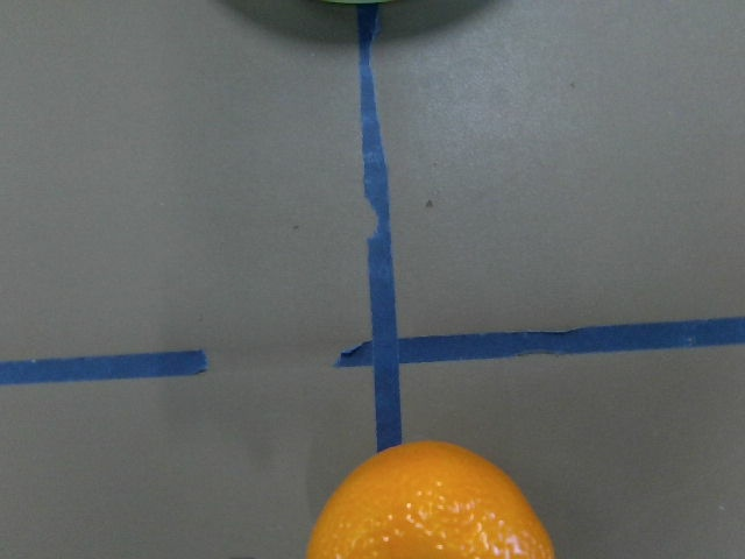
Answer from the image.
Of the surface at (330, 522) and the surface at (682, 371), the surface at (682, 371) is lower.
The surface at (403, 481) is 57 millimeters above the table.
